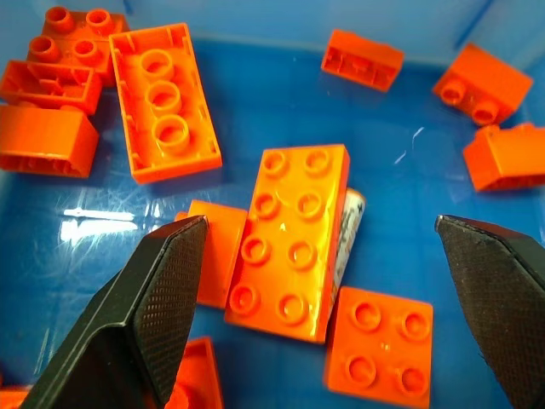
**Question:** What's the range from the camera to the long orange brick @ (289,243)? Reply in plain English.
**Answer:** The distance from the camera to the long orange brick @ (289,243) is 103 millimetres.

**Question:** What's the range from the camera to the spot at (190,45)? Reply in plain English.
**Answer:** The distance from the camera to the spot at (190,45) is 128 millimetres.

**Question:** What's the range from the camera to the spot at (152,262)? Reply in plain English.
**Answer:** The distance from the camera to the spot at (152,262) is 71 millimetres.

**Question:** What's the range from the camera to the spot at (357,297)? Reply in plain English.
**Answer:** The distance from the camera to the spot at (357,297) is 104 millimetres.

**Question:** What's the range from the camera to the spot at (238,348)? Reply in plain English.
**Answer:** The distance from the camera to the spot at (238,348) is 106 millimetres.

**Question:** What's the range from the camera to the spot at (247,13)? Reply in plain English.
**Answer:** The distance from the camera to the spot at (247,13) is 135 millimetres.

